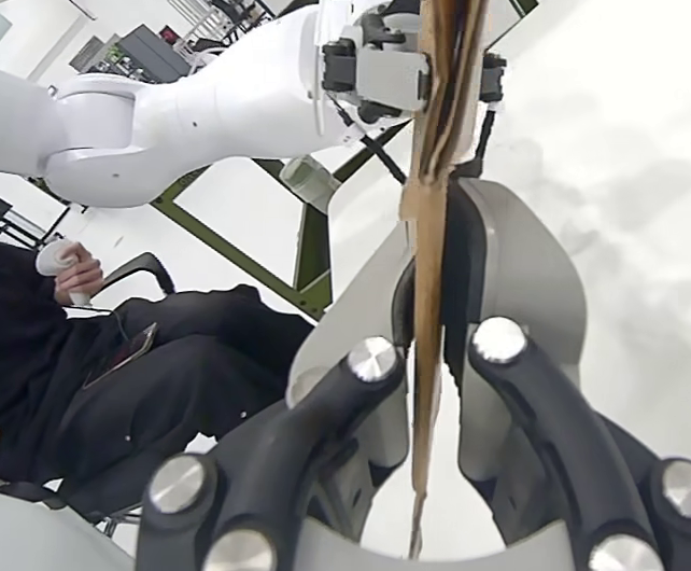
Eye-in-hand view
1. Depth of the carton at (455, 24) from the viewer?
8.2 cm
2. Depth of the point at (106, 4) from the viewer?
563.4 cm
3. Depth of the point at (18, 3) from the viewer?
547.7 cm
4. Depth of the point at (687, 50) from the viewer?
36.8 cm
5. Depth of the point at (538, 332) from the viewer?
9.4 cm
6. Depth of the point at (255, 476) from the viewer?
7.6 cm
